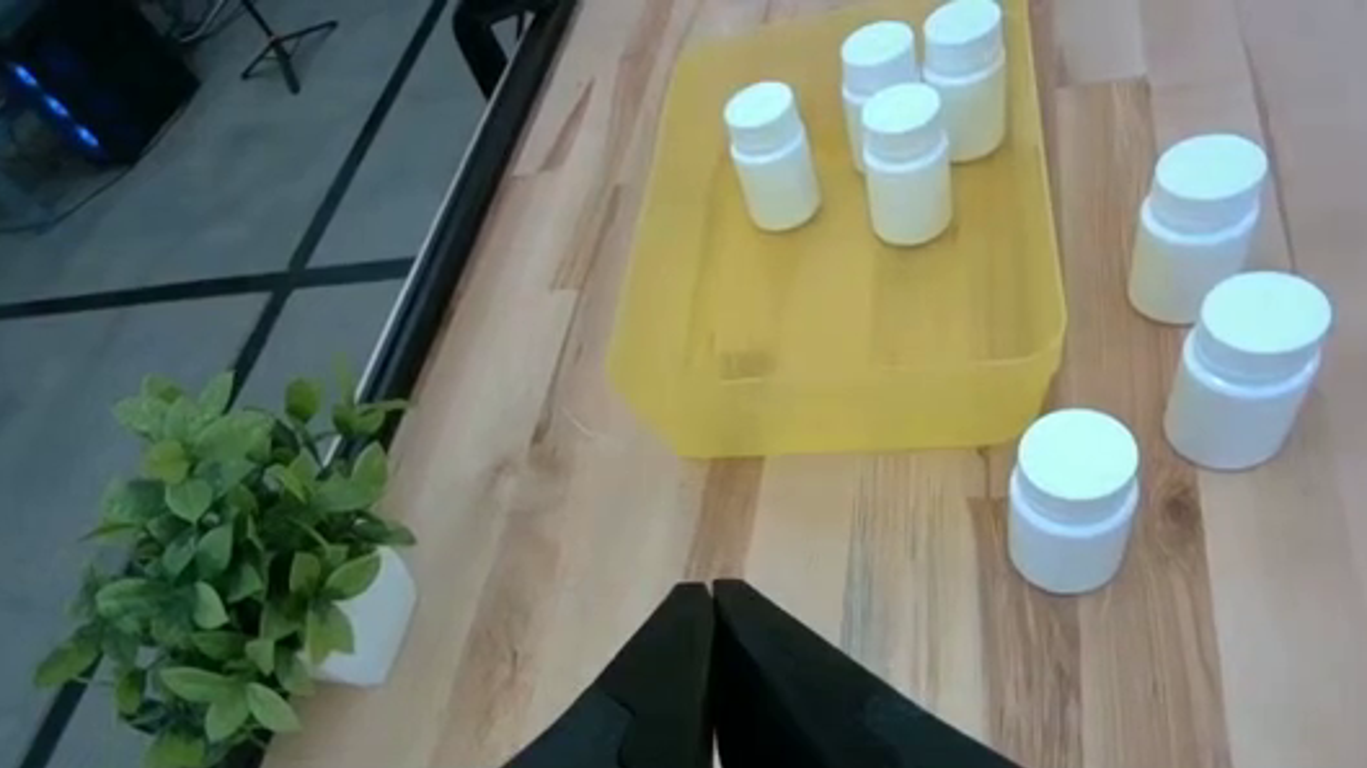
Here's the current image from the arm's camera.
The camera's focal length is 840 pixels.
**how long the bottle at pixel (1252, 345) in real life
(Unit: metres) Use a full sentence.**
The object referred to as the bottle at pixel (1252, 345) is roughly 0.075 m long.

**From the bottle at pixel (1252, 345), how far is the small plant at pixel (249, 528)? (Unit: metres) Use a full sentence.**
In the real scene, the bottle at pixel (1252, 345) and the small plant at pixel (249, 528) are separated by 0.361 m, point to point.

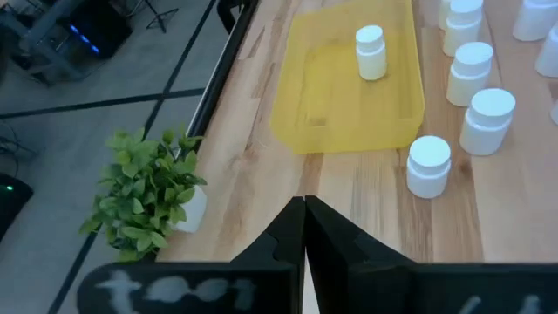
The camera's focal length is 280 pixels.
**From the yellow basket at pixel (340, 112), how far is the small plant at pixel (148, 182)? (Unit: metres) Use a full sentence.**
In the real scene, the yellow basket at pixel (340, 112) and the small plant at pixel (148, 182) are separated by 0.279 m, point to point.

